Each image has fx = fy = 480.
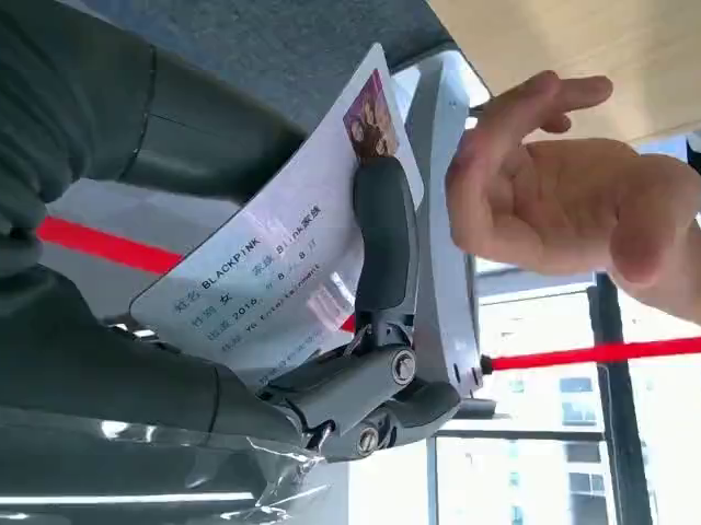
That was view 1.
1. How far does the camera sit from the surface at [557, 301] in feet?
9.1 feet
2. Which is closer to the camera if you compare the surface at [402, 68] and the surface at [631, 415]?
the surface at [402, 68]
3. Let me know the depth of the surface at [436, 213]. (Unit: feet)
3.9 feet
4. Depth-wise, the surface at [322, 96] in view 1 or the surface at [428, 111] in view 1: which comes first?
the surface at [428, 111] in view 1
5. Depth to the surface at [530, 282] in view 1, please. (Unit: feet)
8.9 feet
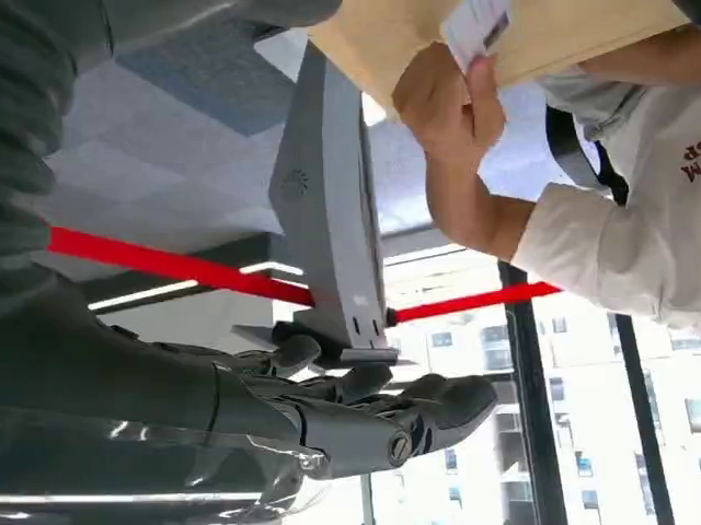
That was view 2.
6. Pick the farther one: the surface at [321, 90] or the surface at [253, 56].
the surface at [253, 56]
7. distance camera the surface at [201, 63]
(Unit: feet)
4.7 feet
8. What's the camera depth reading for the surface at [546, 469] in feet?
8.1 feet
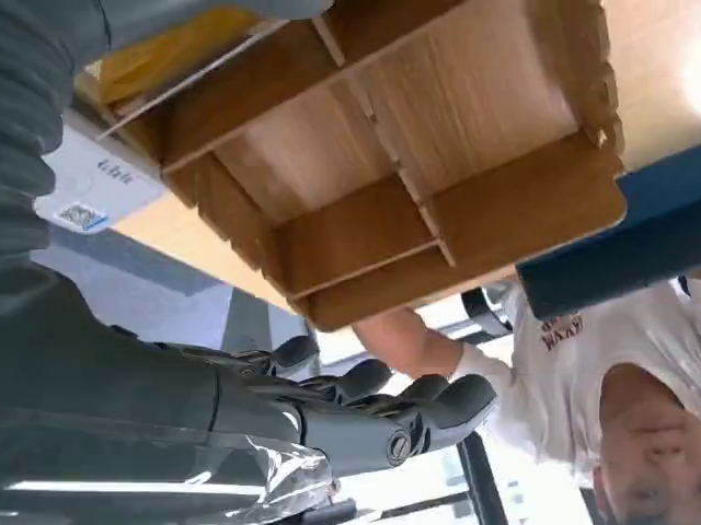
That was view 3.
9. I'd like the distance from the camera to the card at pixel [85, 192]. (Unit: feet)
1.0 feet
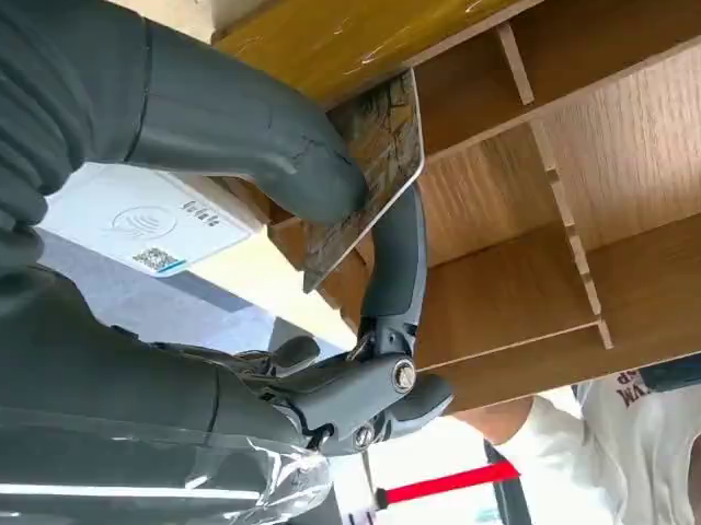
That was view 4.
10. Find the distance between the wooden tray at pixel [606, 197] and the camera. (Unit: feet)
0.7 feet
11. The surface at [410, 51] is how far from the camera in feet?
0.5 feet
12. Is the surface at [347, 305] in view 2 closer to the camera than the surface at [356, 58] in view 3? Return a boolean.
false
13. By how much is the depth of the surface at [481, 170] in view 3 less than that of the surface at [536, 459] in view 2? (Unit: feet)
7.2 feet
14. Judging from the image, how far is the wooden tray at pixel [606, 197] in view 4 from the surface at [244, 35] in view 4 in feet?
0.6 feet
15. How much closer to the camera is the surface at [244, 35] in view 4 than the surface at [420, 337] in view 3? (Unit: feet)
1.6 feet
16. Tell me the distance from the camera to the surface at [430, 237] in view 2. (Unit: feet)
9.5 feet
